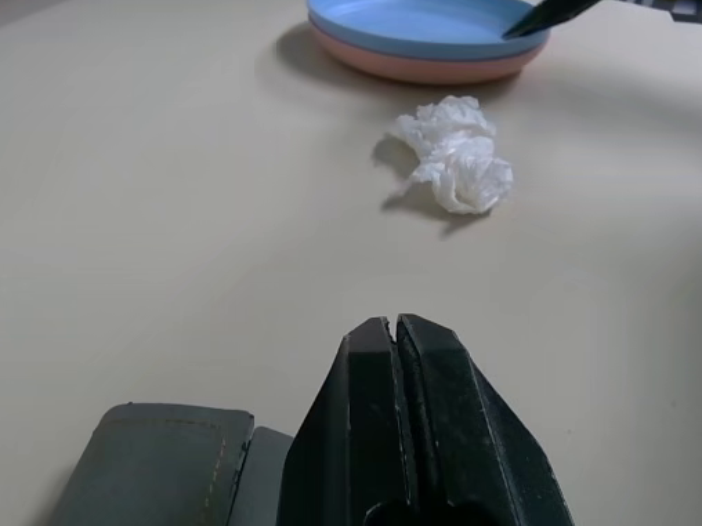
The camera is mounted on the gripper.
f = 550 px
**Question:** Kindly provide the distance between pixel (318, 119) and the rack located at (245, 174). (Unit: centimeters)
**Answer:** I don't see any rack in this image.

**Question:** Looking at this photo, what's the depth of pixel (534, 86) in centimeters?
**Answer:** Looks like 37.8 cm.

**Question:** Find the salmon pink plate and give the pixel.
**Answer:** (415, 61)

